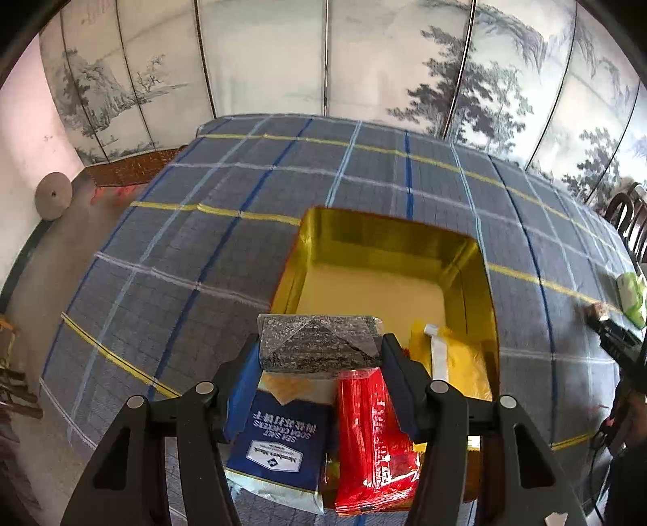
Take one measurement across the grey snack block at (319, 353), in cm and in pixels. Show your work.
True size ~ 2.9 cm
Opposite edges: (319, 376), (320, 315)
Size in pixels = sqrt((320 - 319)**2 + (376 - 315)**2) = 61 px
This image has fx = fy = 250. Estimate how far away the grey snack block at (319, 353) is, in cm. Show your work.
Distance from the camera = focal length * true size / size in pixels = 250 * 2.9 / 61 = 11.9 cm
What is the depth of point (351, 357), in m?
0.108
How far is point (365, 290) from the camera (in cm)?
23.6
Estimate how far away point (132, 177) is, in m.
1.241
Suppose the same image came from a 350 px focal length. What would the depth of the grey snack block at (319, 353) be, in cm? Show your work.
Distance from the camera = focal length * true size / size in pixels = 350 * 2.9 / 61 = 16.6 cm
